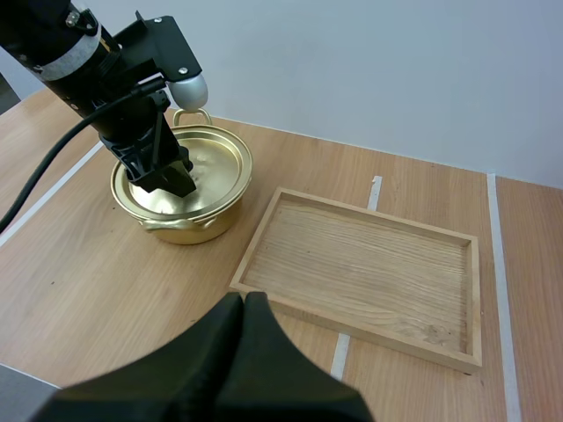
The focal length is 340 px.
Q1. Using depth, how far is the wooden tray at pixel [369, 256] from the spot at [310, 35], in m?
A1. Close to 0.297 m.

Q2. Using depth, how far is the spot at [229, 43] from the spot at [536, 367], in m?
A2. Close to 0.545 m.

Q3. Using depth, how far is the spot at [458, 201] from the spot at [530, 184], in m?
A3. Close to 0.125 m.

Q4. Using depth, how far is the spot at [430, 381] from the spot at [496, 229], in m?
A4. Close to 0.234 m.

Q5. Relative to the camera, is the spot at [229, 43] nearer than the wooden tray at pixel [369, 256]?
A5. nope

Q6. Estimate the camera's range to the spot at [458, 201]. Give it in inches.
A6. About 19.0 in.

